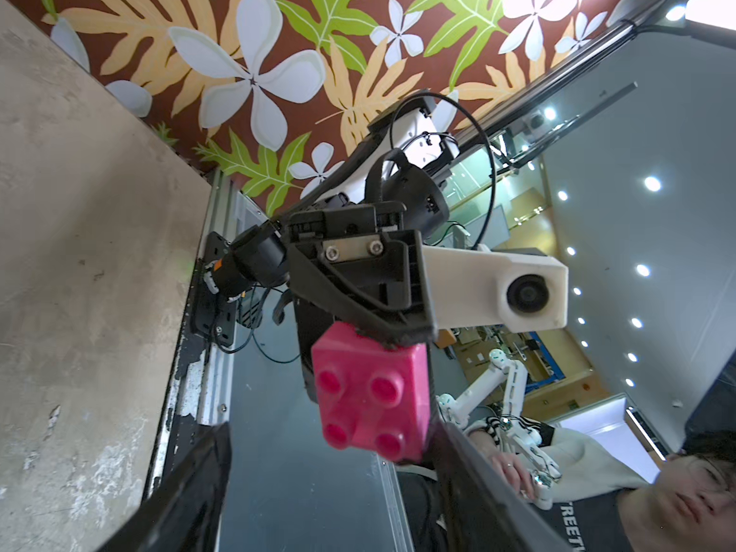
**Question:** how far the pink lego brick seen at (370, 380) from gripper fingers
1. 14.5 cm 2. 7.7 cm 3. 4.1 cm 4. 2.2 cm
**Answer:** 4

